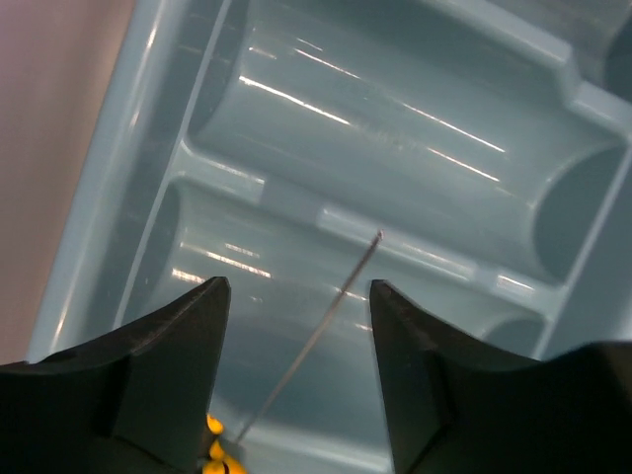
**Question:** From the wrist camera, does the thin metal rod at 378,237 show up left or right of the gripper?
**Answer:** right

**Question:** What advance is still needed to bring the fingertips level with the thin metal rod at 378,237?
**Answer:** 5 cm

